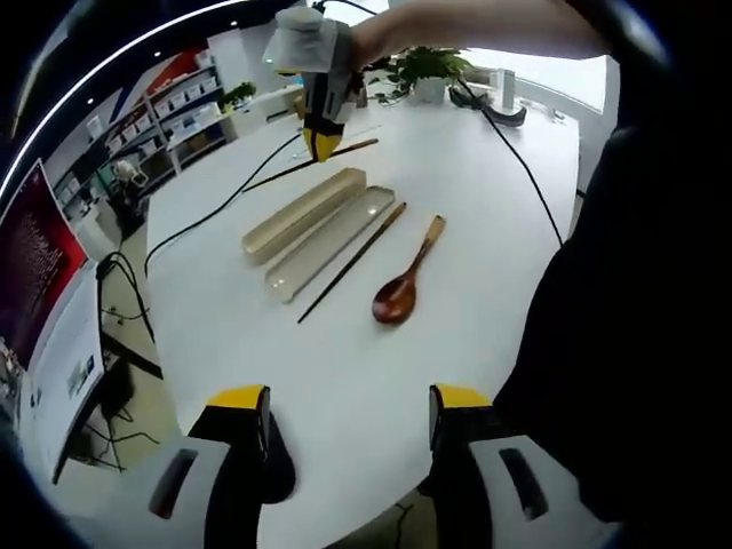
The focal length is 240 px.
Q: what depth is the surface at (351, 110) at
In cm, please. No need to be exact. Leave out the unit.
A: 23
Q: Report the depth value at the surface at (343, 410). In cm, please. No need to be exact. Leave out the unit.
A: 19
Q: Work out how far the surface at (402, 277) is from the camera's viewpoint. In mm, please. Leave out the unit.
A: 261
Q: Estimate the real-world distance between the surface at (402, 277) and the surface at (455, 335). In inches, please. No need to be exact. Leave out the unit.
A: 3
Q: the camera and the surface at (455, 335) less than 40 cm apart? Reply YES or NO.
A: YES
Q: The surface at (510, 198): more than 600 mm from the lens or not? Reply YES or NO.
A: NO
